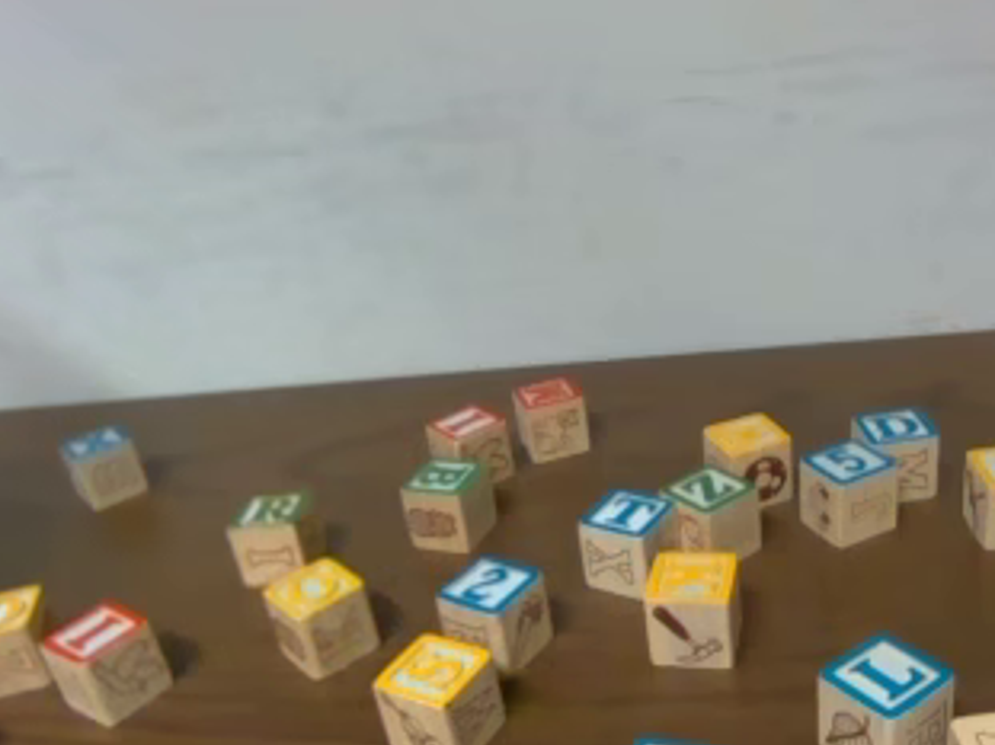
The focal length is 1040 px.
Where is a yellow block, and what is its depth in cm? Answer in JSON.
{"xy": [327, 580], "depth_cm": 39.6}
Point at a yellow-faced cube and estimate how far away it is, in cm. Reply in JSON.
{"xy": [439, 685], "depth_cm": 33.6}
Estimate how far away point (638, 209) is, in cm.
58.0
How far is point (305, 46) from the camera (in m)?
0.548
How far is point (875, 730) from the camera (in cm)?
30.7
